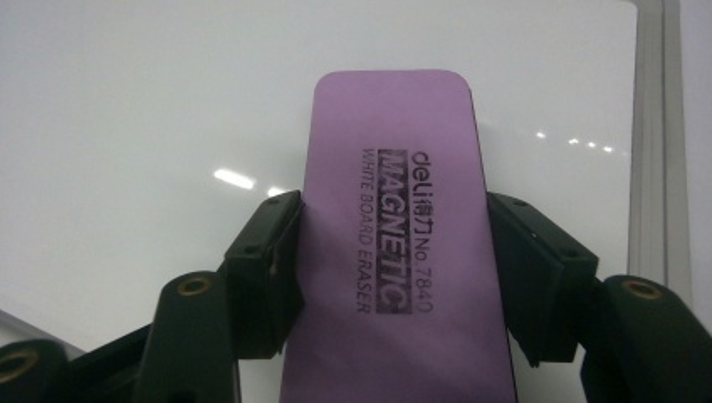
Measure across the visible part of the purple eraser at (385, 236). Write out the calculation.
Physical span ≈ 4.3 cm
Endpoints: (301, 236), (489, 236)
Span in pixels = 489 - 301 = 188 px
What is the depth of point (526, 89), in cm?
16.0
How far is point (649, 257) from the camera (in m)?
0.121
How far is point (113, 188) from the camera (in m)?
0.150
